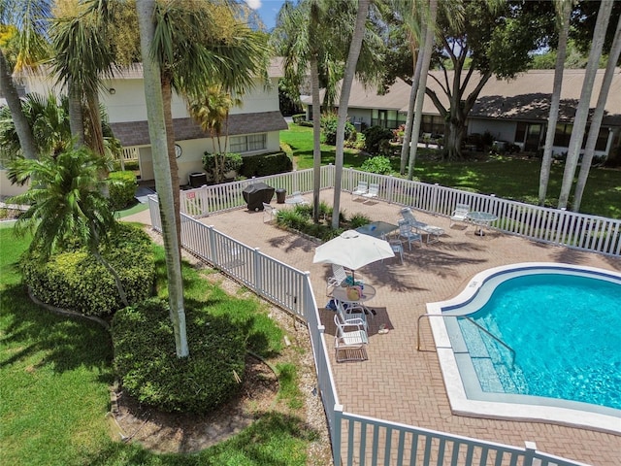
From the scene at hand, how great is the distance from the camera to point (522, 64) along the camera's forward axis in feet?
66.7

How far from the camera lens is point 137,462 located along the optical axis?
6.39 meters

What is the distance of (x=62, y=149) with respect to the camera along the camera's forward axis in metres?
14.2

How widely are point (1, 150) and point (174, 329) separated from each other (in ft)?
39.4

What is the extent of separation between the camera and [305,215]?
17.0 m

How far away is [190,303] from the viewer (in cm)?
1095

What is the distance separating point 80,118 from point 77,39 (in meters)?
3.46

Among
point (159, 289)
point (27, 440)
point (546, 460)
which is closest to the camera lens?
point (546, 460)

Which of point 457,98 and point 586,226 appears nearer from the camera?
point 586,226

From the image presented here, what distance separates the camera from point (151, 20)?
614 centimetres

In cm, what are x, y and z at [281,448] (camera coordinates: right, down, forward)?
(-44, 329, 660)

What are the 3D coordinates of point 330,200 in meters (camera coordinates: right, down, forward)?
(0.90, -1.47, 19.55)

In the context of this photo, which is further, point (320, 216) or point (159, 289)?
point (320, 216)

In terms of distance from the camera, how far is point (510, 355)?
933cm

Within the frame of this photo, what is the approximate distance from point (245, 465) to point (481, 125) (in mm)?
34026

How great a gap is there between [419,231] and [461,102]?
68.7ft

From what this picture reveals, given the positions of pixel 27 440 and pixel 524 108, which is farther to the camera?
pixel 524 108

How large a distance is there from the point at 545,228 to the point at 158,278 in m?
12.6

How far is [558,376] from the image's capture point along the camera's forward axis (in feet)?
28.9

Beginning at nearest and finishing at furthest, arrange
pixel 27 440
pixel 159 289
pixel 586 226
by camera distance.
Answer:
pixel 27 440, pixel 159 289, pixel 586 226

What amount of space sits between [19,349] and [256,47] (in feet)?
26.3

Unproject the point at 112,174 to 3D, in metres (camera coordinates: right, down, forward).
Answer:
(-9.21, -2.72, 20.00)

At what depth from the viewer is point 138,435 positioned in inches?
277
